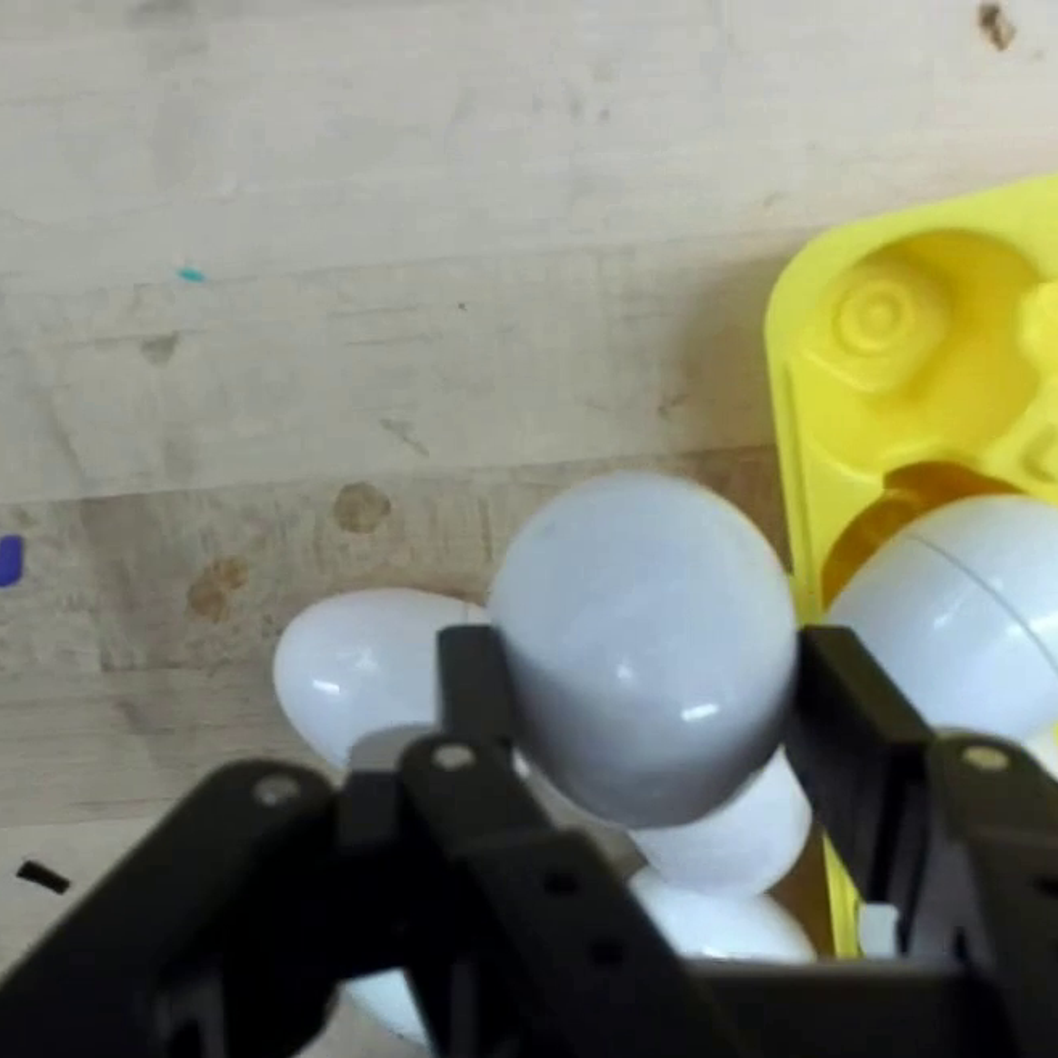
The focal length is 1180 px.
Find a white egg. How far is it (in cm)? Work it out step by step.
Position in the image: (640, 605)
Opposite edges: (611, 475), (690, 820)
Span in pixels = sqrt((690 - 611)^2 + (820 - 475)^2) = 354 px
Physical span ≈ 4.9 cm
Distance = focal length * physical span / span in pixels = 1180 * 4.9 / 354 = 16.3 cm
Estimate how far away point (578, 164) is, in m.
0.226
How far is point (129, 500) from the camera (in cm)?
26.2
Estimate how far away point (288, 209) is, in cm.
23.0
